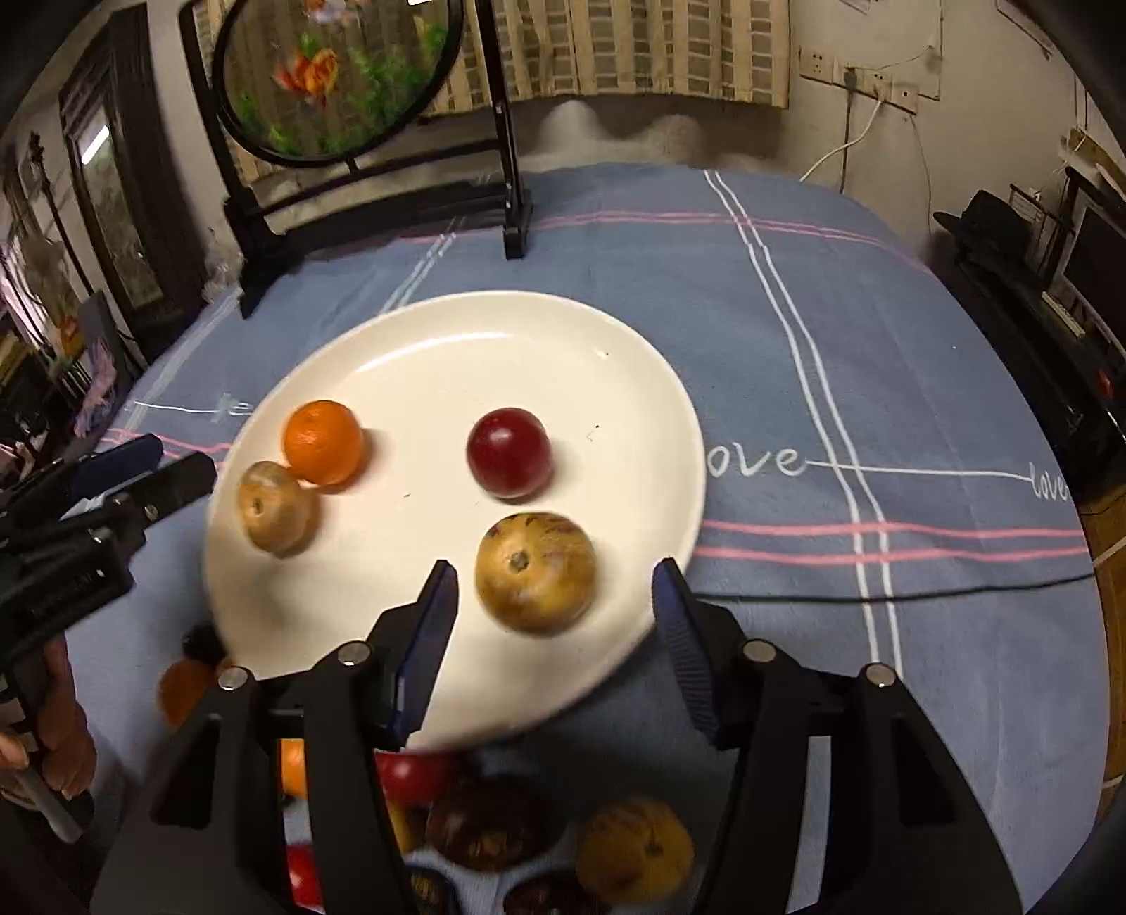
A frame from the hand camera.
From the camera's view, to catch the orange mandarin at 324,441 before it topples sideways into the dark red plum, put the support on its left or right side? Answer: Right
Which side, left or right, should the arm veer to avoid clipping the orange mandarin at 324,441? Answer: Right
